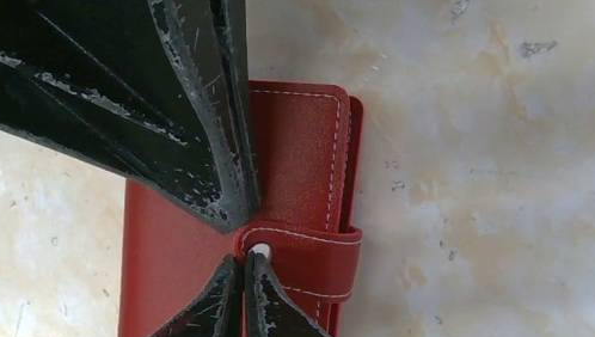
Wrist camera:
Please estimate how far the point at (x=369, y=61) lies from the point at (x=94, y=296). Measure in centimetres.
approx. 13.3 centimetres

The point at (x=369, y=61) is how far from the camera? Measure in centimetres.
approx. 17.0 centimetres

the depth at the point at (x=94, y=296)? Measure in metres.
approx. 0.191 metres

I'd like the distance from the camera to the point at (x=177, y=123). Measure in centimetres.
approx. 11.9 centimetres

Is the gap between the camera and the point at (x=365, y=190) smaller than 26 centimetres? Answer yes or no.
yes

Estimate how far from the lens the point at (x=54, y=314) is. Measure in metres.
approx. 0.195 metres

